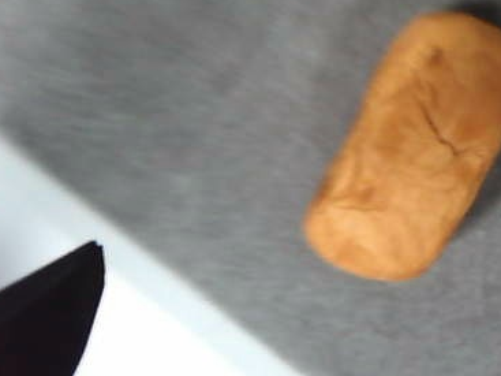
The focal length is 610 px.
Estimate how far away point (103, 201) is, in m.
0.273
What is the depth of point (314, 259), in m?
0.246
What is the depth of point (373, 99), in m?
0.192
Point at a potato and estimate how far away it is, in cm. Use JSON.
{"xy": [421, 144], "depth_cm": 18.1}
